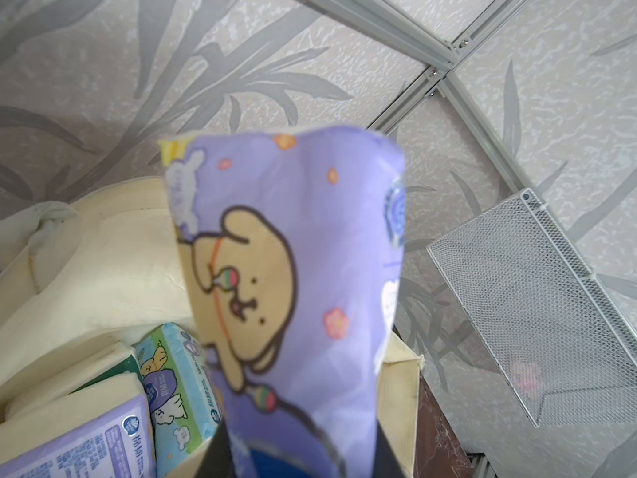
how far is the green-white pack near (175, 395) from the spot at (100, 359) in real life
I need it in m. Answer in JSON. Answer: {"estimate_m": 0.077}
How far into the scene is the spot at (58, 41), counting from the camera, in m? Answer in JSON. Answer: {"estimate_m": 0.226}
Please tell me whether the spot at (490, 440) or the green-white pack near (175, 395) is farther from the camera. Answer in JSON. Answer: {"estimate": "spot at (490, 440)"}
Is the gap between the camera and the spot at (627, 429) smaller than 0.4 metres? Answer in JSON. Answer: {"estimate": false}
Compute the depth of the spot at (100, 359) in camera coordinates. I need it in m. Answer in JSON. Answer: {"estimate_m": 0.276}
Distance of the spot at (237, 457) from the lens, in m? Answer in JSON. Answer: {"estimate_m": 0.061}
